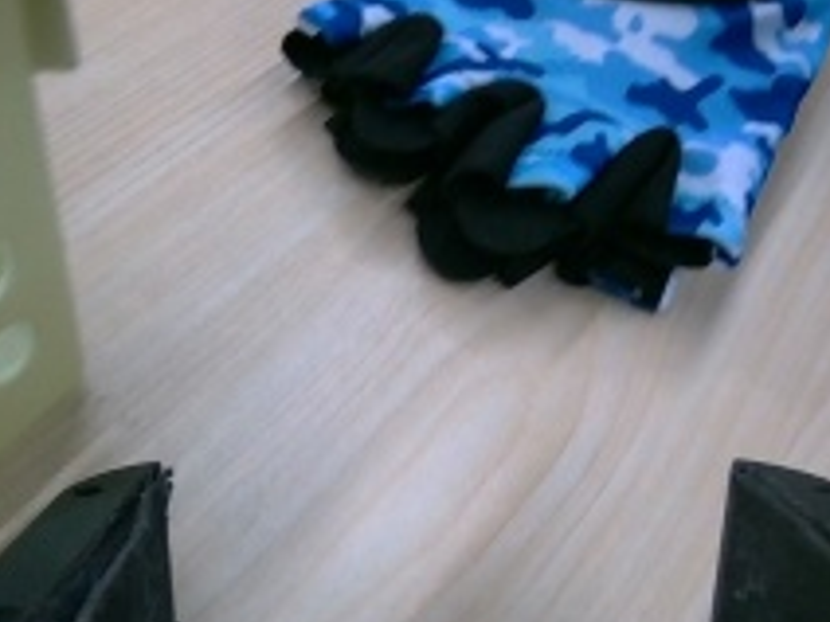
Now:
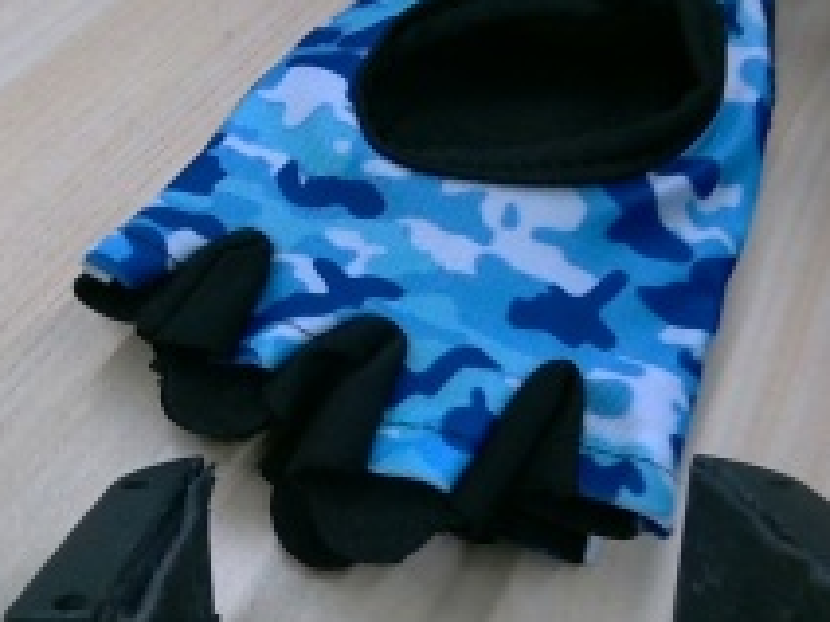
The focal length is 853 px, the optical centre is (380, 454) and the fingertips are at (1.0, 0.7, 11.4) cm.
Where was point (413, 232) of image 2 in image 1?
[556, 31]
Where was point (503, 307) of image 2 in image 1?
[622, 89]
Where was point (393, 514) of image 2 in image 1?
[523, 220]
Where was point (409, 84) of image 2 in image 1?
out of view
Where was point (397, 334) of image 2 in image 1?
[538, 96]
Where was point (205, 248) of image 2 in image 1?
[391, 22]
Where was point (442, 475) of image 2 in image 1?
[568, 184]
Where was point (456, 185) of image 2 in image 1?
out of view
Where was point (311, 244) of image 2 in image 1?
[473, 32]
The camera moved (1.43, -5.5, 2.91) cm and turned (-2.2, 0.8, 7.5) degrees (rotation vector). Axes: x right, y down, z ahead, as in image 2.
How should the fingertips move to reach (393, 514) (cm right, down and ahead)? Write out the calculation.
Match in image 1: (523, 220)
Lens distortion: small
Corrected for the turn = (523, 220) rotated by (2.2, -0.8, -7.5) degrees = (478, 169)
Disparity in y = 169 - 514 = -345 px
Pixels from centre = 169 - 454 = -285 px
Depth = (focal length * move down - pixels from centre * move ahead) / disparity = (853 * (-5.5) - (-285) * 2.91) / (-345) = (-4691.5 - (-829.35)) / (-345) = -3862.15 / (-345) = 11.2 cm
Right of the camera = (x - centre x) * depth / focal length = (393 - 380) * 11.2 / 853 = 0.2 cm
Down from the camera = (y - centre y) * depth / focal length = (514 - 454) * 11.2 / 853 = 0.8 cm
From the fingertips = (right, down, depth) - fingertips = (0.2, 0.8, 11.2) - (1.0, 0.7, 11.4) = (-0.8, 0.1, -0.2) cm
If I closed now, would that point be between the fingertips? yes
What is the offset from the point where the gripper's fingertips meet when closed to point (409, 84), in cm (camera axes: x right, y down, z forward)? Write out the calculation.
Match in image 1: out of view, so can't triangulate
Depth by eye ≈ 15.2 cm
Right of the camera = (x - centre x) * depth / focal length = (409 - 380) * 15.2 / 853 = 0.5 cm
Down from the camera = (y - centre y) * depth / focal length = (84 - 454) * 15.2 / 853 = -6.6 cm
From the fingertips = (right, down, depth) - fingertips = (0.5, -6.6, 15.2) - (1.0, 0.7, 11.4) = (-0.5, -7.3, 3.8) cm
If I closed now, would that point be between the fingertips? no
